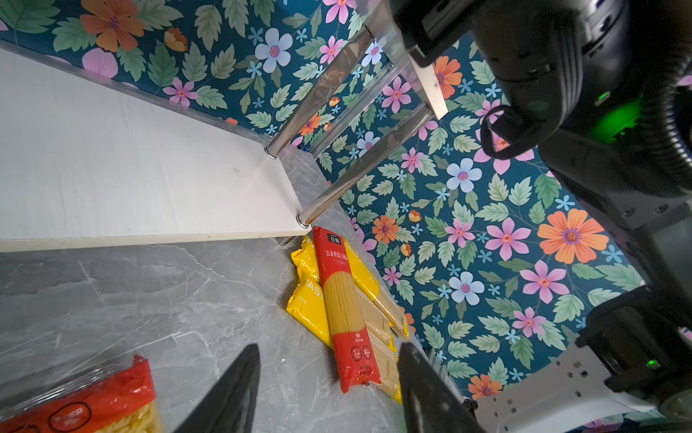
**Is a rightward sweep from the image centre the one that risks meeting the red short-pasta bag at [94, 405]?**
no

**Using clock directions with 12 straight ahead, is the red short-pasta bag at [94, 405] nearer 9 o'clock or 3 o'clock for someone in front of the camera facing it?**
3 o'clock

